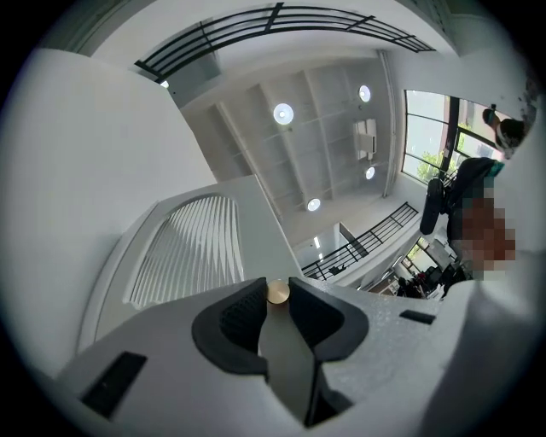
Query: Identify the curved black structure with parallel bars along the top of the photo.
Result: It is a black railing.
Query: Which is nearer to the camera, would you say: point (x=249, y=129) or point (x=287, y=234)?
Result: point (x=249, y=129)
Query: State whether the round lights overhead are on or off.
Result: The round lights overhead are on.
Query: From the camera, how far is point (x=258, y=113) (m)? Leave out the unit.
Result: 3.24
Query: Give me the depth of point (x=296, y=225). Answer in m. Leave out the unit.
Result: 5.72
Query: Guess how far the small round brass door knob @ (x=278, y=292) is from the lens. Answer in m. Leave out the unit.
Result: 0.11
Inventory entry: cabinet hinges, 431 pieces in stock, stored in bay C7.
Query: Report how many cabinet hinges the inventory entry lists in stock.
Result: The entry lists 431 pieces in stock.
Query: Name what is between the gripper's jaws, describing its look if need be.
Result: A small, round, brass-coloured object
